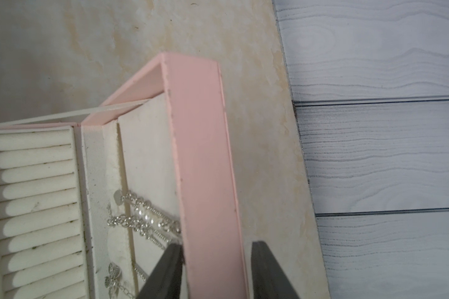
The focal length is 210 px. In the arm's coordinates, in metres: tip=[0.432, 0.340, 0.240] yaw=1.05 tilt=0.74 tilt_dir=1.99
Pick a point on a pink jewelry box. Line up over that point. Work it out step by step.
Pink jewelry box: pixel (172, 93)
Where the gripper would land: (217, 245)
Offset right in the picture ≈ -0.026 m
Offset up in the picture ≈ 0.061 m
Picture right, in the arm's axes = (cos(yaw), sin(yaw)) = (cos(1.05), sin(1.05)) = (0.498, 0.867)
Picture up, in the arm's axes = (-sin(yaw), cos(yaw)) = (-0.867, 0.498)
Move = offset right × picture right + offset up × picture up = -0.026 × (0.498, 0.867) + 0.061 × (-0.867, 0.498) = (-0.066, 0.008) m
Target = tip + move = (0.432, 0.340) + (-0.066, 0.008) = (0.366, 0.348) m
Length of the move = √((-0.066)² + 0.008²) = 0.066 m
Lined up already (within 0.02 m)? 0.066 ≥ 0.02, so no
